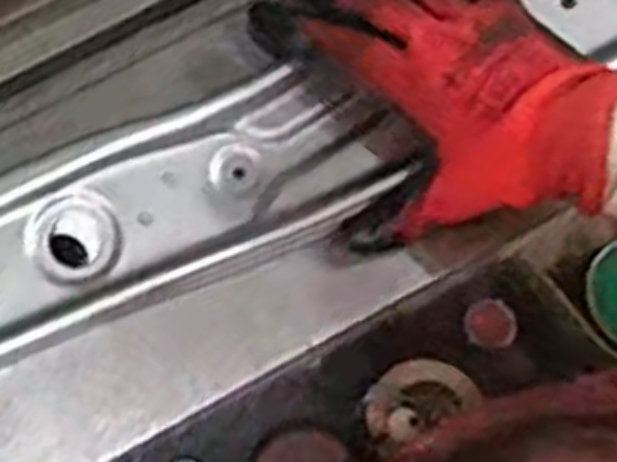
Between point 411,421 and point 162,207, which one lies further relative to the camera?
point 411,421

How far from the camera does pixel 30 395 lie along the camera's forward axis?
0.525m

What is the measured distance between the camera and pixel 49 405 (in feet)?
1.731

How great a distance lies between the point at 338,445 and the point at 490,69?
25.6 centimetres

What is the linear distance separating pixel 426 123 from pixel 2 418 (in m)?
0.241

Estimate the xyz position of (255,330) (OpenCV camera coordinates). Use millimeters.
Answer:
(-26, 48, 551)

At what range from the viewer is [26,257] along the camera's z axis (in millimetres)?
503

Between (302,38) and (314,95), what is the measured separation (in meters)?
0.031

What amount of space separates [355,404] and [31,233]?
24.2 cm

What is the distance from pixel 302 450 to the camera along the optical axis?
0.651 m

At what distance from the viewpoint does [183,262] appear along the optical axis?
51.9cm

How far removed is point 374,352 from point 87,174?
233 millimetres

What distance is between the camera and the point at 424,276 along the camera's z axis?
22.06 inches

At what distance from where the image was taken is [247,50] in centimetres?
56.6

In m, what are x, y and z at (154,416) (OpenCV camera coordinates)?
(-0.074, 0.088, 0.535)

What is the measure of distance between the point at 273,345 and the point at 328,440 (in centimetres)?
12.4

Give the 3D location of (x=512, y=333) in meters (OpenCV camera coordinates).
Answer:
(0.115, 0.057, 0.671)

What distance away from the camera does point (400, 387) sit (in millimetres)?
668

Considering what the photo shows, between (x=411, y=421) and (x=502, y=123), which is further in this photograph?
(x=411, y=421)

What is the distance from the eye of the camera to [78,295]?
506mm
